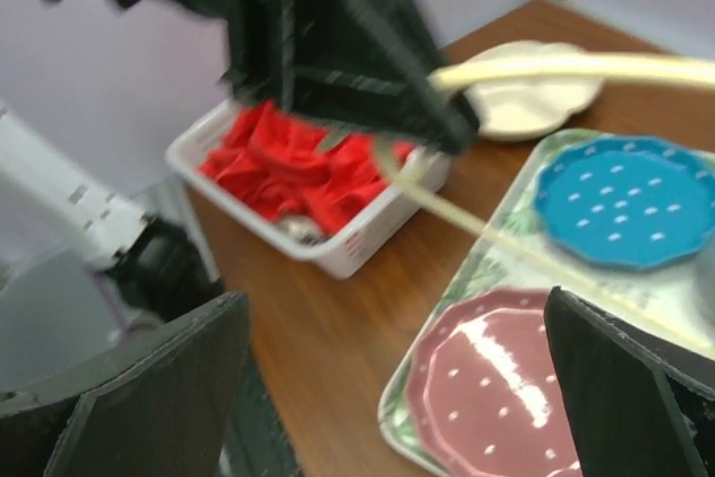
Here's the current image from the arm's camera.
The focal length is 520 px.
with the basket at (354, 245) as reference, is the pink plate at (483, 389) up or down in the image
down
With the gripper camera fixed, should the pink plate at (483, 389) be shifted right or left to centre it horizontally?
left
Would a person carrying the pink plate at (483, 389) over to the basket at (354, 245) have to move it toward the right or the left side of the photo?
left
